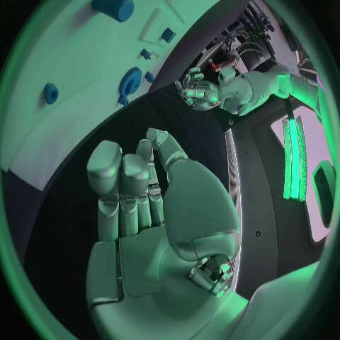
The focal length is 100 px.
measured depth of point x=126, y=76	15.3 cm.
